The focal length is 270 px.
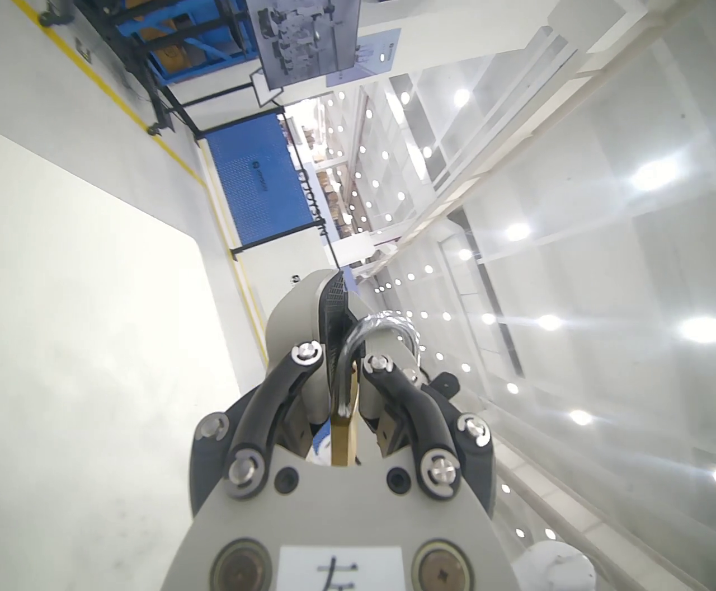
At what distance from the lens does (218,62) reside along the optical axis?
6.939 feet

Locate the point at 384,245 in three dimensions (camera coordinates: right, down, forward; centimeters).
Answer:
(116.5, -163.5, 873.2)

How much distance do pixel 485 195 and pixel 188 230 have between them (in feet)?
19.948

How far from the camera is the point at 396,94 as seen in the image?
674.0 cm

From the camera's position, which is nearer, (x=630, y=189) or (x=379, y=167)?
(x=630, y=189)

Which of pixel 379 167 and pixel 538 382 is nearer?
pixel 538 382

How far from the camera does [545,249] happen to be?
16.700 ft

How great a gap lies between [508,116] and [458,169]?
1466mm

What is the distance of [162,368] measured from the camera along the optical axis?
37.4cm

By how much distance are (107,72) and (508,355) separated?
8.134 meters

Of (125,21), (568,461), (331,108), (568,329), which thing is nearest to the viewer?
(125,21)

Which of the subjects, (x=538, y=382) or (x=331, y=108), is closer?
(x=538, y=382)

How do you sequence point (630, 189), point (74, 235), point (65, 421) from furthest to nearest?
point (630, 189), point (74, 235), point (65, 421)

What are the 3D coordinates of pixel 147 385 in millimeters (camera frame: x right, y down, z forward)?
(-260, 116, 335)

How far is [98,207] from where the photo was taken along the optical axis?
33.3cm

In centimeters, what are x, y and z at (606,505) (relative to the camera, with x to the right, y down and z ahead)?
(570.1, 464.5, 526.7)

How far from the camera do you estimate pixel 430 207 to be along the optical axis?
6.971 metres

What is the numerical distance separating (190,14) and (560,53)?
456.8 centimetres

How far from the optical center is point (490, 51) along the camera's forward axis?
305.0 centimetres

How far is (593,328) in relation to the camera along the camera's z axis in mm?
4708

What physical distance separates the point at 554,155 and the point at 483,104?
5.217ft

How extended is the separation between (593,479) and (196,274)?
340.21 inches

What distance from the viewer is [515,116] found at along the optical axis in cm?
427.3
